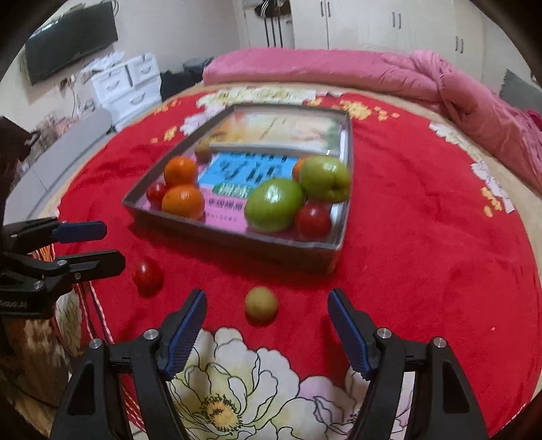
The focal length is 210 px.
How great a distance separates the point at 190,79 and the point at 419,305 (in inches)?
74.63

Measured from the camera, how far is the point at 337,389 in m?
0.10

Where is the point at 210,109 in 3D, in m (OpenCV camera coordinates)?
(-0.134, -0.292, 0.396)

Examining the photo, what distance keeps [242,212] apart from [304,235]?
0.07m

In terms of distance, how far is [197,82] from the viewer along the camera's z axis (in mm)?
1342

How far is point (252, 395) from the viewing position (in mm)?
105

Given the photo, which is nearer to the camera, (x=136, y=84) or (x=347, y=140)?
(x=347, y=140)

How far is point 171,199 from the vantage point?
170mm

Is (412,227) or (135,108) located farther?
(135,108)

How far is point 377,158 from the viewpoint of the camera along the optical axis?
0.770ft

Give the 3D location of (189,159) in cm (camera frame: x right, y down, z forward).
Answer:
(-8.8, -8.6, 20.9)

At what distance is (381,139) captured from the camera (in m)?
0.26

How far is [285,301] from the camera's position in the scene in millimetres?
146

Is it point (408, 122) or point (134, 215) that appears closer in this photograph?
point (134, 215)

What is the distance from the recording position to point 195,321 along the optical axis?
0.311 feet

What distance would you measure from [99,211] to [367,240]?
13.55 inches

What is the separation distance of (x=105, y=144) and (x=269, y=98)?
1.485ft

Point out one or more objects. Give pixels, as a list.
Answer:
- dark wall-mounted screen (70, 37)
